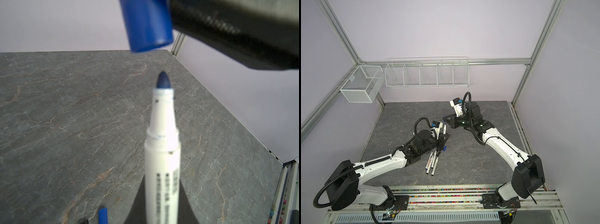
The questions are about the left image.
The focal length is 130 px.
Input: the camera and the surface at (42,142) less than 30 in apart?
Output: Yep.
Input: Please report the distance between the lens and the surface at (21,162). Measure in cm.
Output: The surface at (21,162) sits 23.8 cm from the camera.
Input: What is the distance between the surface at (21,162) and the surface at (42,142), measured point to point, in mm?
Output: Taking depth into account, the surface at (21,162) and the surface at (42,142) are 39 mm apart.
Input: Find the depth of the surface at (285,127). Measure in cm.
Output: The z-distance from the camera to the surface at (285,127) is 44.7 cm.
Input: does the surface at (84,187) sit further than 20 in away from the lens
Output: Nope.
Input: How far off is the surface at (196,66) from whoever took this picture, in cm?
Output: Looking through the camera, the surface at (196,66) is about 65.7 cm away.
